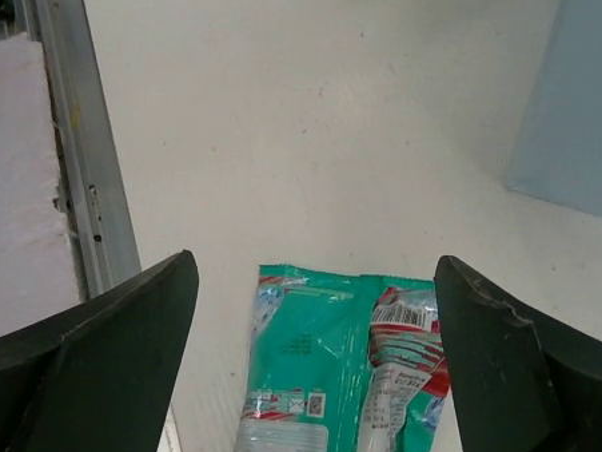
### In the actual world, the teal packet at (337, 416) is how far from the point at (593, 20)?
Approx. 213 millimetres

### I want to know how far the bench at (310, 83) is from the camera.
Approx. 381 millimetres

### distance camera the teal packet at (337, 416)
Approx. 269 millimetres

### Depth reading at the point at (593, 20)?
Approx. 182 millimetres

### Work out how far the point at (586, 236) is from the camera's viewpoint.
Approx. 313 millimetres

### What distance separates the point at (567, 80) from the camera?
Approx. 217 millimetres

